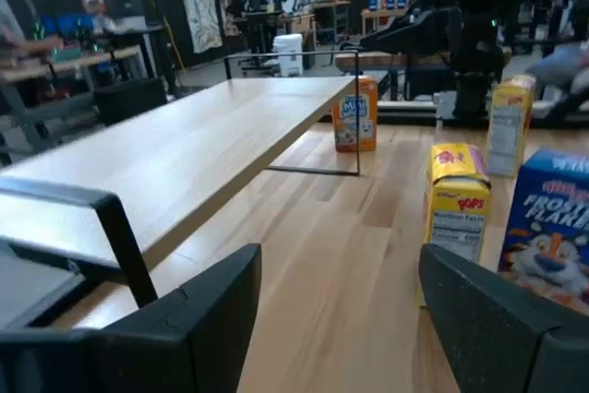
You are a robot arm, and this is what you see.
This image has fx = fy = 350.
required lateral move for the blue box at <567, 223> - Right.
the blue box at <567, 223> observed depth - 10 inches.
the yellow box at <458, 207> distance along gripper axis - 5 inches.
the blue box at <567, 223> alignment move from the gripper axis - 7 inches right and 2 inches down.
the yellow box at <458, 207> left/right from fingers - 4 inches right.
